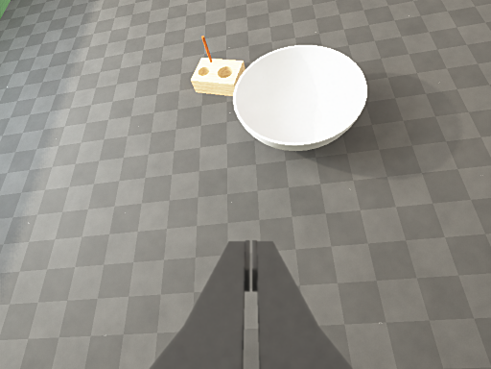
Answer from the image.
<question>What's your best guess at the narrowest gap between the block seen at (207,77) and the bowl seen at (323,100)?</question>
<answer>1.3 inches</answer>
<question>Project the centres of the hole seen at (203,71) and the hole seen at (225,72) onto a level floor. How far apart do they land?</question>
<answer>1.5 inches</answer>
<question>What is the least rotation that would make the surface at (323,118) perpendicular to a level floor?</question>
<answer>82 degrees</answer>
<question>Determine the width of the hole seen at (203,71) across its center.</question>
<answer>0.8 inches</answer>
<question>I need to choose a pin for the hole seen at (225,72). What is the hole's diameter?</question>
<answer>1.0 inches</answer>
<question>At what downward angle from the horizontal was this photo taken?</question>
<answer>61 degrees</answer>
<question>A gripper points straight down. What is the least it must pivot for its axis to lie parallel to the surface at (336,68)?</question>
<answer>24 degrees</answer>
